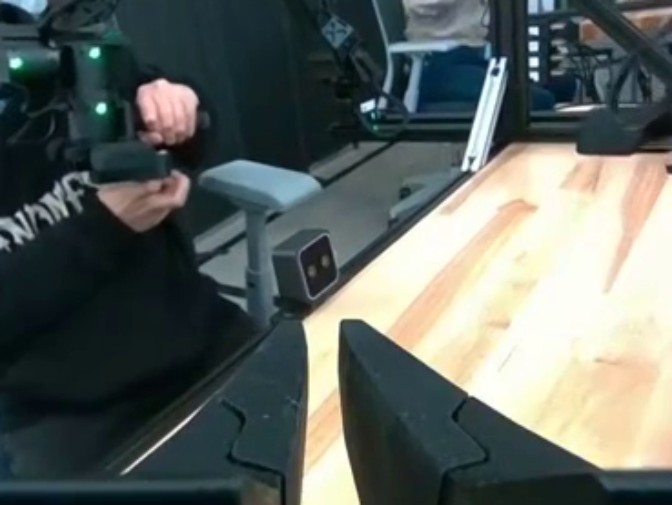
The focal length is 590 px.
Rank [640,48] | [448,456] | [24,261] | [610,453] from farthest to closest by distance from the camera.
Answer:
[640,48], [24,261], [610,453], [448,456]

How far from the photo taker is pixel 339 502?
11.92 inches

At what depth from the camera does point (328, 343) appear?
43.2cm

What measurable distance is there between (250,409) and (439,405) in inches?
0.91

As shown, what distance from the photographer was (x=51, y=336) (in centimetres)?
54.9

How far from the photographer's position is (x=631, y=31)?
689mm

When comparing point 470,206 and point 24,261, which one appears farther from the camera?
point 470,206

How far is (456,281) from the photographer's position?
0.49m

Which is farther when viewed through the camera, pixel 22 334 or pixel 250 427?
pixel 22 334

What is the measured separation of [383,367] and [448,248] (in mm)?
464

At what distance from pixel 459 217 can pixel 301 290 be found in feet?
0.69

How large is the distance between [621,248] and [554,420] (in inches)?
8.38

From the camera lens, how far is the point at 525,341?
401 millimetres

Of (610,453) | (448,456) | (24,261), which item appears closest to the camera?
(448,456)

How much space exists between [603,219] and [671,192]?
8.2 cm

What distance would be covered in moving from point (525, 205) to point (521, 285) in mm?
158

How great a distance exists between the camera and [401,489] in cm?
7.4

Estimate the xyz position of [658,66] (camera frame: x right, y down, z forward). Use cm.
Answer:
(34.8, -20.2, 67.9)

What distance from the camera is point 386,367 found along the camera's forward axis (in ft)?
0.28

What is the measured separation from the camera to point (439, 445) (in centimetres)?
6.5

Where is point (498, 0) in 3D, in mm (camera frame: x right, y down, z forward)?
(190, -298, 723)

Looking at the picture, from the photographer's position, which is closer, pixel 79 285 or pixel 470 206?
pixel 79 285

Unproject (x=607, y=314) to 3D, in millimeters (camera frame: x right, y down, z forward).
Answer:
(180, 42, 415)
